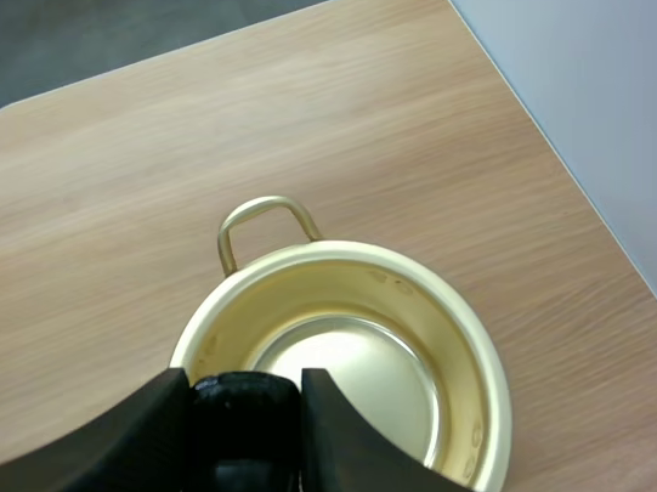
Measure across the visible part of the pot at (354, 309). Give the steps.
Physical size ≈ 15.1 cm
Opposite edges: (222, 283), (508, 393)
Size in pixels = sqrt((508 - 222)^2 + (393 - 283)^2) = 306 px
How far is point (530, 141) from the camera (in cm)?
35.0
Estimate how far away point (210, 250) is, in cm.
34.5
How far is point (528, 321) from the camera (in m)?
0.295
